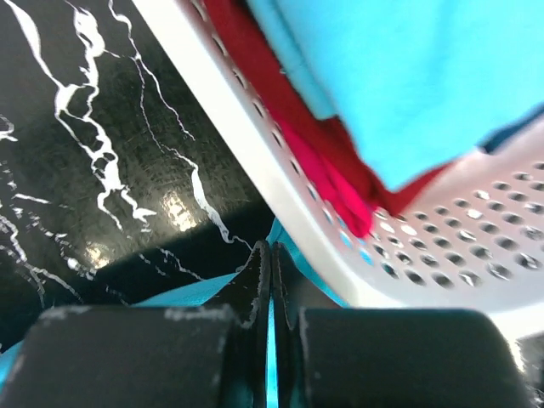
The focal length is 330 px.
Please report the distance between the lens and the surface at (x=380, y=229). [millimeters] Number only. 159
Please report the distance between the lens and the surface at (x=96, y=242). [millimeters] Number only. 198
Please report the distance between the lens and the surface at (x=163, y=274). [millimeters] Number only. 207
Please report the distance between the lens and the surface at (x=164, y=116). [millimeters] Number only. 175
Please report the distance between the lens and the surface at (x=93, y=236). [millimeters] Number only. 197
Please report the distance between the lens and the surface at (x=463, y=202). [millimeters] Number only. 169
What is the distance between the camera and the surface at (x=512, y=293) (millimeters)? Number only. 121
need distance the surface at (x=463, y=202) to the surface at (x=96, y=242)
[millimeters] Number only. 207
